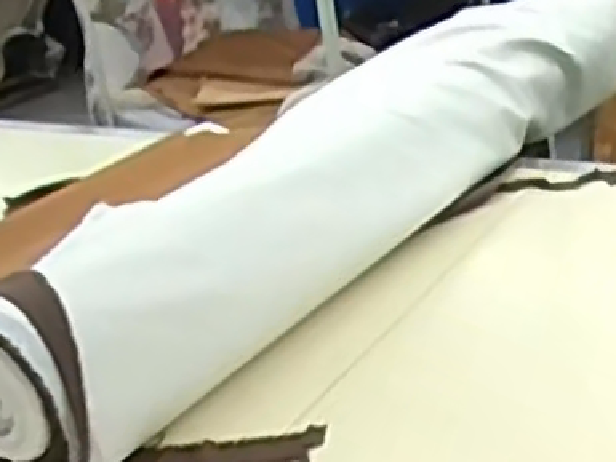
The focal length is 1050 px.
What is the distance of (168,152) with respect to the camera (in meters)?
1.91

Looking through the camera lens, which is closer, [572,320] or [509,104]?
[572,320]

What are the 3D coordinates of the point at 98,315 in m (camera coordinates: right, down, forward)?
(-0.207, 0.084, 1.043)

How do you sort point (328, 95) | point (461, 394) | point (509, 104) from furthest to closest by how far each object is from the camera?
point (509, 104)
point (328, 95)
point (461, 394)

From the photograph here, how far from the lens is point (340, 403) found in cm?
111.3

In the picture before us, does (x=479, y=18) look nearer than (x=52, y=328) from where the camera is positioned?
No

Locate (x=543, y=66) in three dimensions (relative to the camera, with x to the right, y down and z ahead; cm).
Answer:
(42.2, -29.5, 187.0)

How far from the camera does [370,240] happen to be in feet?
4.42

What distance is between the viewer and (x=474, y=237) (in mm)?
1448

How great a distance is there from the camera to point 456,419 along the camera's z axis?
1.06 meters

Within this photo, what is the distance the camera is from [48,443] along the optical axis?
3.364 ft

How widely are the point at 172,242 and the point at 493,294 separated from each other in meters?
0.39

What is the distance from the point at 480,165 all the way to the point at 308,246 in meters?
0.45

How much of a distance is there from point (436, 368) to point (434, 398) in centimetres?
5.3

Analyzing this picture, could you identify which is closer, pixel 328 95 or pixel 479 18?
pixel 328 95

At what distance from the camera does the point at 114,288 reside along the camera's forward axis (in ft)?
3.50

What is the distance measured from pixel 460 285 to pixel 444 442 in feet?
0.99

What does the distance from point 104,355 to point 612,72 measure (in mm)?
1422

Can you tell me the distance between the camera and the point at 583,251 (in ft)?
4.39

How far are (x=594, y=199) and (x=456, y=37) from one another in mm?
483

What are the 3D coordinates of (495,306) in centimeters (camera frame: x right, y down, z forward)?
(22.1, 8.8, 122.2)

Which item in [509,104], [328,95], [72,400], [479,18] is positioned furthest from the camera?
[479,18]

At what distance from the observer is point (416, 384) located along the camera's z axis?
112.0cm
